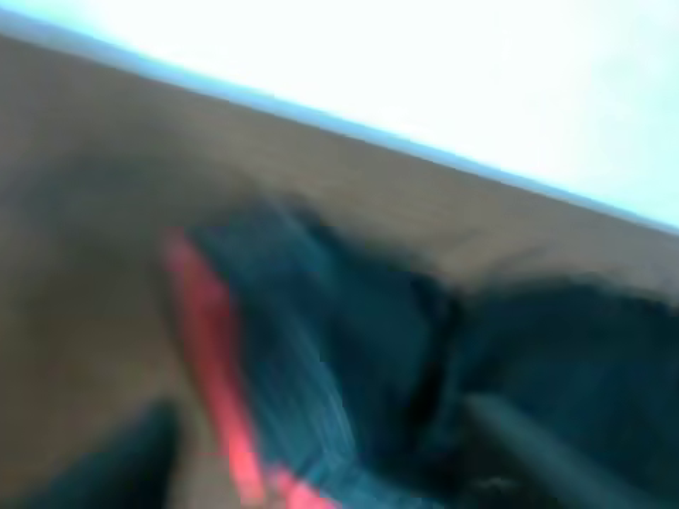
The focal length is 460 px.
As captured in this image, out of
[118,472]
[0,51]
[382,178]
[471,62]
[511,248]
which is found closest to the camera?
[118,472]

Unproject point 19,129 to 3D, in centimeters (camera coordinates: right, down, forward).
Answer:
(-15.2, -5.9, 21.1)

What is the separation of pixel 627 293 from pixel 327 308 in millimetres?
324

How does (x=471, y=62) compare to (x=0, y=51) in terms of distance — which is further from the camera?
(x=471, y=62)

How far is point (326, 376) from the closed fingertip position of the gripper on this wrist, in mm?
145

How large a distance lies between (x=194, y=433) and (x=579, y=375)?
28.3 cm

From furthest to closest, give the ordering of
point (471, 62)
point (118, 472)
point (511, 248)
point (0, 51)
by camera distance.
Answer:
point (511, 248) > point (471, 62) > point (0, 51) > point (118, 472)

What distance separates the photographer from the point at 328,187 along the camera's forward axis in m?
0.30

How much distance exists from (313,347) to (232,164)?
11.4 cm

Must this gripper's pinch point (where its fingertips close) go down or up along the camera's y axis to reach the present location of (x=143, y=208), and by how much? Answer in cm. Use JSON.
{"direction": "up", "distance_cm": 5.7}

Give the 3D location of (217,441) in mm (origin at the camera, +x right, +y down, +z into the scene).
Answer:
(-55, 84, 203)

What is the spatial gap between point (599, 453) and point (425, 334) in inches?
5.91

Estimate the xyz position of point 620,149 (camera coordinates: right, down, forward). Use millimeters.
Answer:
(226, -85, 377)

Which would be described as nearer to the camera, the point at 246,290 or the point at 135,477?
the point at 135,477

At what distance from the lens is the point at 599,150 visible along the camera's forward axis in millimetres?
377

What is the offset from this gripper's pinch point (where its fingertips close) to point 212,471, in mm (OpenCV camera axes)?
(-51, 61, 102)

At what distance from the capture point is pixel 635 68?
29.9cm

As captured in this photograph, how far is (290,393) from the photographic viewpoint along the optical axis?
22.4cm

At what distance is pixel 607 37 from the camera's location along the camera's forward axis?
27.5 cm

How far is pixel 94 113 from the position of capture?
0.23 meters

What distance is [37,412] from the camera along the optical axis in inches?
6.81

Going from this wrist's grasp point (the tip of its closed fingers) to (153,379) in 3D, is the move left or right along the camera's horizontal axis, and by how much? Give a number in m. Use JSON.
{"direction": "left", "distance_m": 0.078}

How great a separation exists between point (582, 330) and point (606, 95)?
6.97 inches

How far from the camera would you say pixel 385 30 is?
0.26m

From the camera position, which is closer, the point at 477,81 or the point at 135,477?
the point at 135,477

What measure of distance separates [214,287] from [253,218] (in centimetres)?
4.9

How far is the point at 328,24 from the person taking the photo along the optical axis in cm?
25.6
